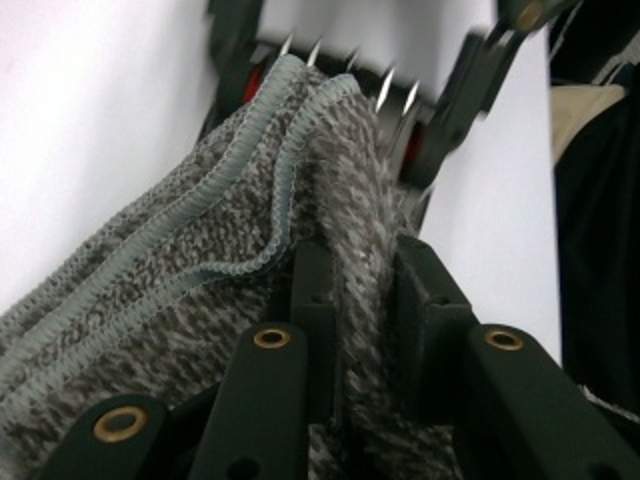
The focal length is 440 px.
Give the depth of the grey knitted cloth near (199,279) relative to the camera. Report lengths in millimetres. 120 mm, roughly.
is the surface at (521,447) more distant from the lens than the surface at (361,275) no
What's the distance to the surface at (491,131) from the camera position? Report lengths in millimetres. I'd estimate 172 mm.
Quick one: depth of the surface at (193,171)? Report lengths in millimetres. Its depth is about 137 mm.
